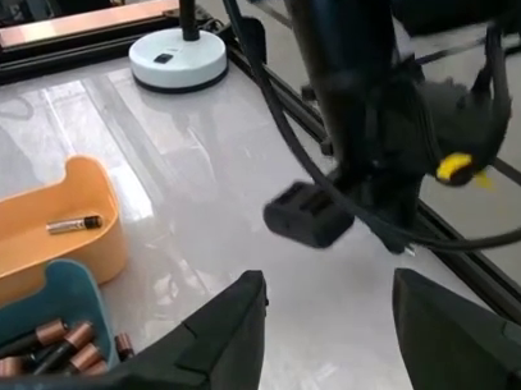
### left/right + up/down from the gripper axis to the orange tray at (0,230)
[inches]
10.0in to the left, 2.8in down

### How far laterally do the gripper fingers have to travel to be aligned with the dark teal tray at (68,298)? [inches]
6.5in to the left

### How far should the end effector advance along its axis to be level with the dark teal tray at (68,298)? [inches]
6.0in

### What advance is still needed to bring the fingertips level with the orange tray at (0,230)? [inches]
8.8in

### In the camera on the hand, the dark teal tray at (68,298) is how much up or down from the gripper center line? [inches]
3.7in down

